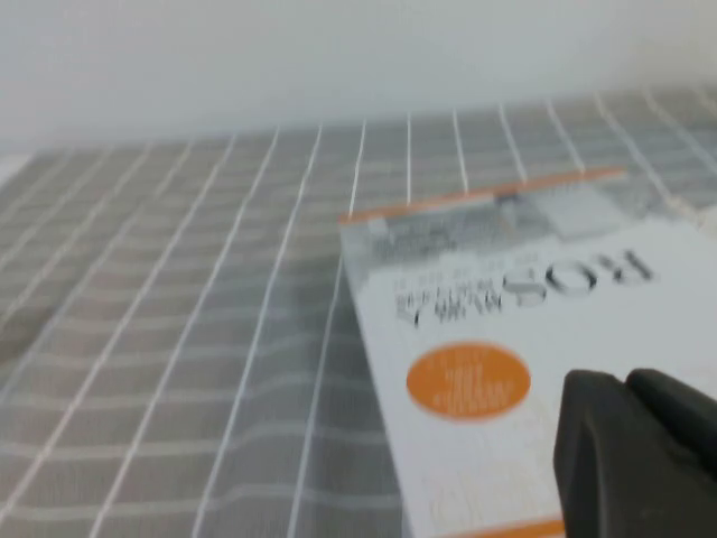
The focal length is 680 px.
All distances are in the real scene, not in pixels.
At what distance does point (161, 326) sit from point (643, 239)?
0.304 meters

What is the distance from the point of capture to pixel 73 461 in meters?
0.360

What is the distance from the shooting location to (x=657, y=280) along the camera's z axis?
0.330 metres

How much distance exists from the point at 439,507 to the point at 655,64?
0.628 m

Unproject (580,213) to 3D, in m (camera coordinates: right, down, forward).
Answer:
(0.134, -0.038, 0.398)

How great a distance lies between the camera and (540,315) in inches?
12.56

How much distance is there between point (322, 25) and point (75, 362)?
17.82 inches

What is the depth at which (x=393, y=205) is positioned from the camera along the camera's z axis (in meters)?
0.569

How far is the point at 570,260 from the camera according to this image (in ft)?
1.165

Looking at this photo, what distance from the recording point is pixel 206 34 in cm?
74.0

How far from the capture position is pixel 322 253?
1.684 ft

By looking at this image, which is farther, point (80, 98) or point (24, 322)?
point (80, 98)

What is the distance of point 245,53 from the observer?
2.448ft

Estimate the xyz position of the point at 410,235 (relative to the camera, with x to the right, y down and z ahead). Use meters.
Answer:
(0.035, -0.026, 0.407)

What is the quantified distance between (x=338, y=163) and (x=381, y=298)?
0.342 metres

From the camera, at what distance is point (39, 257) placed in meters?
0.582

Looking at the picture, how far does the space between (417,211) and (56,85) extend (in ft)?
1.803

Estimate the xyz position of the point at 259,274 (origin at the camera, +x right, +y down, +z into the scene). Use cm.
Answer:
(-6.8, -0.3, 50.1)

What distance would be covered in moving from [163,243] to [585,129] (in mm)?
404

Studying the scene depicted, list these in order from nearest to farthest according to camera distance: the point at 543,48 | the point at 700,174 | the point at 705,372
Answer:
the point at 705,372 < the point at 700,174 < the point at 543,48

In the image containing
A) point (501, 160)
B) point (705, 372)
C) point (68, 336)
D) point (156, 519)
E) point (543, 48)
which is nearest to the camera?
point (705, 372)

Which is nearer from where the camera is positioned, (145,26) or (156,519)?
(156,519)

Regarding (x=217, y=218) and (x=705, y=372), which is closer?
(x=705, y=372)
